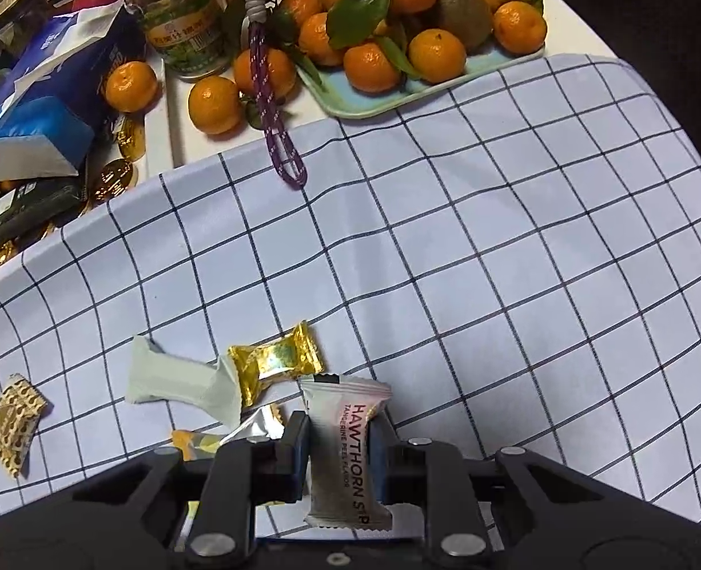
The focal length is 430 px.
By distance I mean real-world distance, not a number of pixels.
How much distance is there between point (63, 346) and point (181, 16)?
0.254 meters

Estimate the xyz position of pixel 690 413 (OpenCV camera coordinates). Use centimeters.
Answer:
(20.8, 7.2, 18.9)

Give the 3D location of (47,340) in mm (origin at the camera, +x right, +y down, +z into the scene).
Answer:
(-226, 37, 257)

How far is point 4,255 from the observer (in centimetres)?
27.1

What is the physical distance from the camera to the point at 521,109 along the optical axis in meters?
0.267

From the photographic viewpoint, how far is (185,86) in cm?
31.8

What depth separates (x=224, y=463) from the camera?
0.260 ft

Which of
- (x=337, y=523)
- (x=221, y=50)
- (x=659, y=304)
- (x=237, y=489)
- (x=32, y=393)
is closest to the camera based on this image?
(x=237, y=489)

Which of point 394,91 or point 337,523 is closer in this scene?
point 337,523

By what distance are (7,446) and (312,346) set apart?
0.789ft

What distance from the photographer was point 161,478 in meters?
0.072

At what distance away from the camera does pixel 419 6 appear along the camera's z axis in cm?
23.7

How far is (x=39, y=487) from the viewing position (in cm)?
22.5

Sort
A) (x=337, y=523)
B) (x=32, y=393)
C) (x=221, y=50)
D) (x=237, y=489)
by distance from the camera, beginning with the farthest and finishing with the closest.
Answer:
(x=221, y=50)
(x=32, y=393)
(x=337, y=523)
(x=237, y=489)

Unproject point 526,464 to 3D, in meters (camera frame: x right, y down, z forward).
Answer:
(0.038, 0.037, 0.079)

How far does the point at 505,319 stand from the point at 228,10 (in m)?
0.293

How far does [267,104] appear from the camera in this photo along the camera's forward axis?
25.9cm

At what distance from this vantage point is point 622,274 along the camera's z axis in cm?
22.3

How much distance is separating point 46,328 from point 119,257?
0.085 meters

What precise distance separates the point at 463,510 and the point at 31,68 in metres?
0.394

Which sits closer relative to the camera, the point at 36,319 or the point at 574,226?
the point at 574,226

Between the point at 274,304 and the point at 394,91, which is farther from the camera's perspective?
the point at 394,91

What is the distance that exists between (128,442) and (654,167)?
0.402 m
